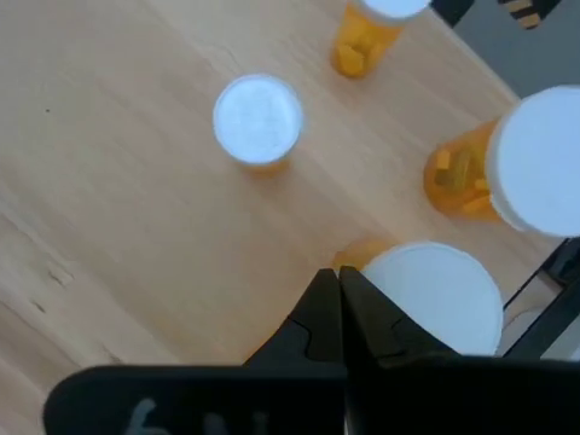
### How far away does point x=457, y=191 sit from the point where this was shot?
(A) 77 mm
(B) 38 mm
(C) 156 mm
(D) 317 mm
C

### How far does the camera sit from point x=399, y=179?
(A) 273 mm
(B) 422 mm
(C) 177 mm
C

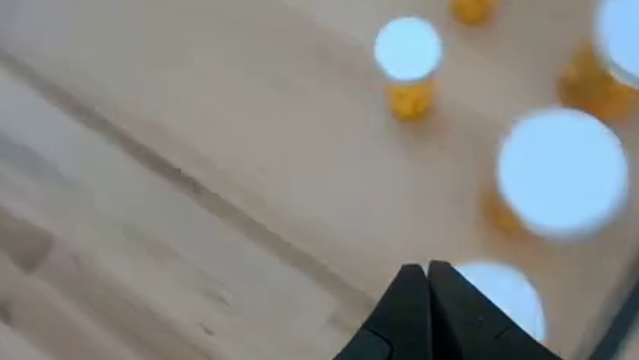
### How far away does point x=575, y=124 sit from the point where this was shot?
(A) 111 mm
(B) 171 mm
B

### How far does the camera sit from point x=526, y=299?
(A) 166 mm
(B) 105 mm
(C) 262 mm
A

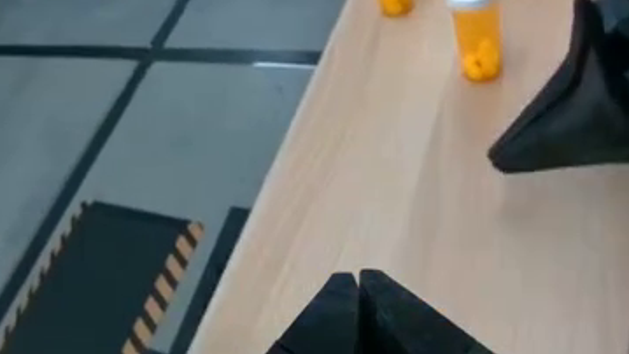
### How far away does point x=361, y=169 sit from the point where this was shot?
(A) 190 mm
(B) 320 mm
B

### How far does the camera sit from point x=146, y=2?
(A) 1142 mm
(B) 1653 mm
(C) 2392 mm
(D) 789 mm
C

